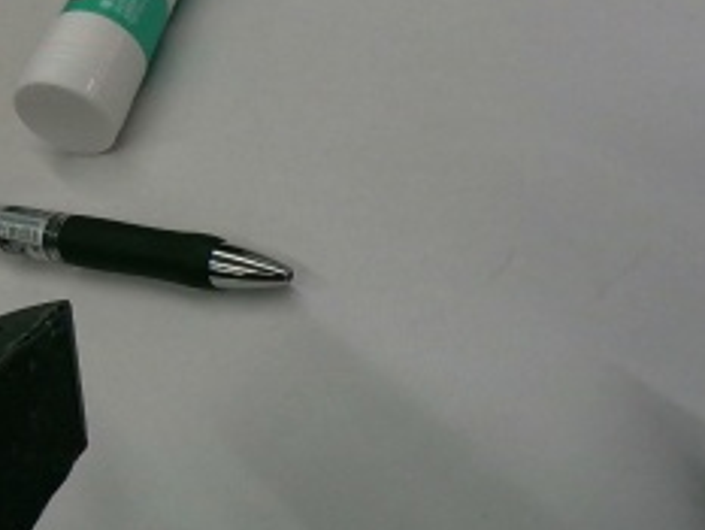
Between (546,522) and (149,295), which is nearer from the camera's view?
(546,522)

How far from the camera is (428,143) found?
0.508 feet

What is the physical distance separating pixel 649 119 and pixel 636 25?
31 mm

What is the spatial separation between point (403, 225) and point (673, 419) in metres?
0.064

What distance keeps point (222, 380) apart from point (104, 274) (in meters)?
0.043

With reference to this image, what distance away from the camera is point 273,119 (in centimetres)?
16.8

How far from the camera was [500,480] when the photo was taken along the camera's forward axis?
11.2 centimetres

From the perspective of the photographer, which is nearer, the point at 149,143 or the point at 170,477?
the point at 170,477

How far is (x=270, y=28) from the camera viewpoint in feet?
0.618

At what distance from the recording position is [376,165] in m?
0.154

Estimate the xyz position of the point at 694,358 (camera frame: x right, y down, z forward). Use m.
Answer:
(0.061, 0.017, 0.117)

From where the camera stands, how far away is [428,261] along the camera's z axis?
0.137m

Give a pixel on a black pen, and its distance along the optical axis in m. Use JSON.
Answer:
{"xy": [46, 234], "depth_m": 0.147}

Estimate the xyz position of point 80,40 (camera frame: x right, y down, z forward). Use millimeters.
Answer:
(-67, -55, 160)

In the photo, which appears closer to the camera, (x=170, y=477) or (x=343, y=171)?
(x=170, y=477)

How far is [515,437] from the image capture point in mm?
115

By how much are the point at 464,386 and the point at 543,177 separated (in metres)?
0.051

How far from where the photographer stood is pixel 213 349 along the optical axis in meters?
0.135
